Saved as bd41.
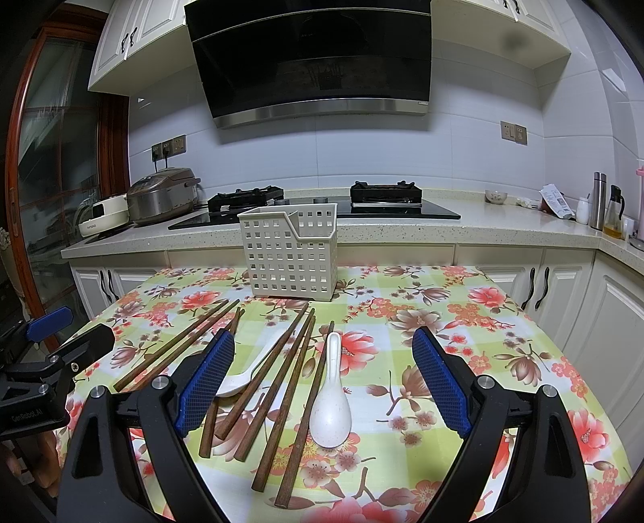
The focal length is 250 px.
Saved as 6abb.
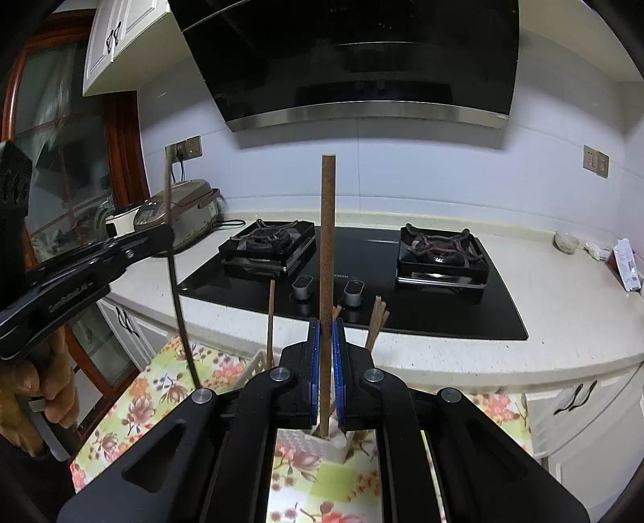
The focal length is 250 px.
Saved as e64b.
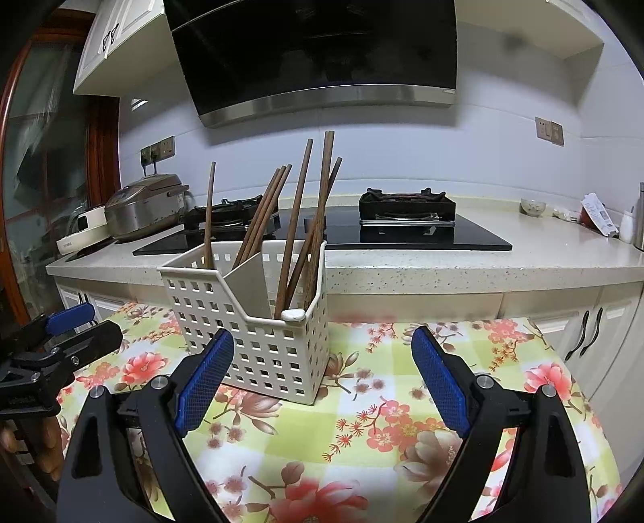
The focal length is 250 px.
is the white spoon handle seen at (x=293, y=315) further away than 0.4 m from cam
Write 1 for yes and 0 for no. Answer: 0
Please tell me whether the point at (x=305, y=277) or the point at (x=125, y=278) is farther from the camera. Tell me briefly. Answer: The point at (x=125, y=278).
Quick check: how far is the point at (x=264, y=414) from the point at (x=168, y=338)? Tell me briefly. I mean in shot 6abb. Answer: About 0.717 m apart.
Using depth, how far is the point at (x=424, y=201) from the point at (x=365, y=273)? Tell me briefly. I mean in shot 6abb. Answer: Estimated: 0.406 m.
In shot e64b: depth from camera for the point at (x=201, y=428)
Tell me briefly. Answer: I'd estimate 0.186 m.
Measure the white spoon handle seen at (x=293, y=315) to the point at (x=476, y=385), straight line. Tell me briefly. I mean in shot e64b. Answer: My estimate is 0.130 m.
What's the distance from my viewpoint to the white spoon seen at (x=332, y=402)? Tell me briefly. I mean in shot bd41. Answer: Roughly 0.198 m.
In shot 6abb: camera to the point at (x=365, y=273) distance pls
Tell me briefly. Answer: The depth is 0.562 m.
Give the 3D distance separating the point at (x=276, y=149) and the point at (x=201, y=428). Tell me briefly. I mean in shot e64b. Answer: Close to 0.890 m.
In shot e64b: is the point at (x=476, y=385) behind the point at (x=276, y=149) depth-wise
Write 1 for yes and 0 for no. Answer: 0
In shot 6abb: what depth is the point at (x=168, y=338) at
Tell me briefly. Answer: 0.603 m from the camera.
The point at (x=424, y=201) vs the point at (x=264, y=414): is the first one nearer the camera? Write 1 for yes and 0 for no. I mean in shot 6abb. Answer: 0
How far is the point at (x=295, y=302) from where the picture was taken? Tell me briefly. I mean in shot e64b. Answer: It's 0.266 m away.
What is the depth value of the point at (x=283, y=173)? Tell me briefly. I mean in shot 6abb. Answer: About 0.877 m from the camera.
